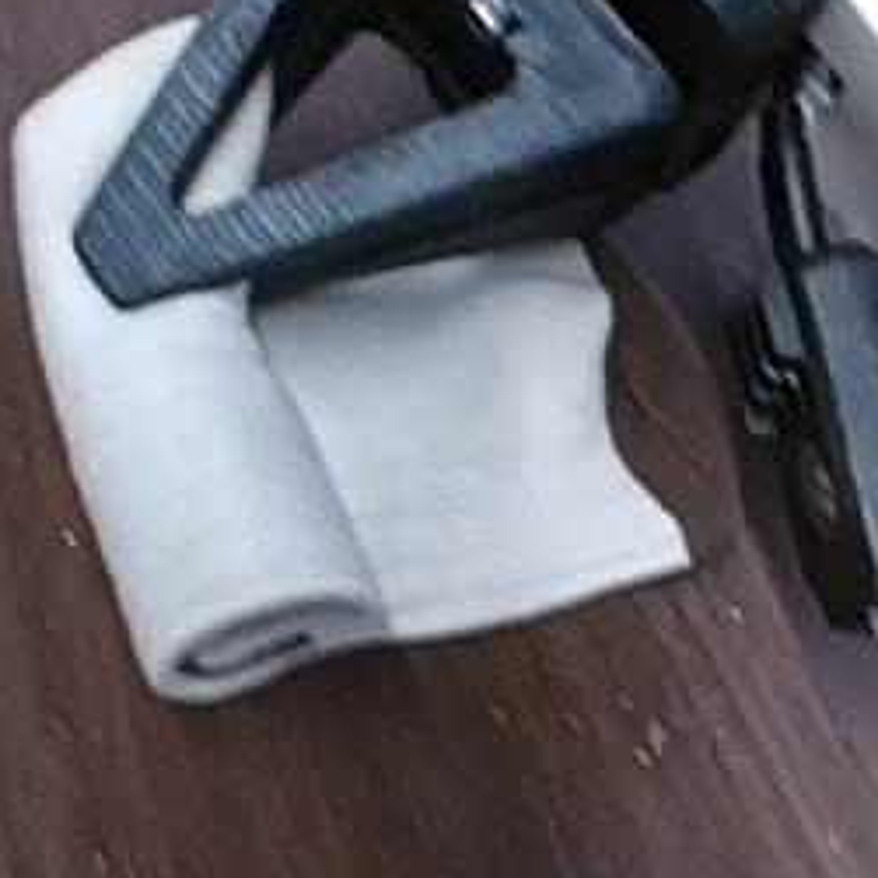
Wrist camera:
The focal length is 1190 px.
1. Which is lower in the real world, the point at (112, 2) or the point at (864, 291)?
It's the point at (112, 2).
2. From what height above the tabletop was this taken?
The camera is at 147 mm.
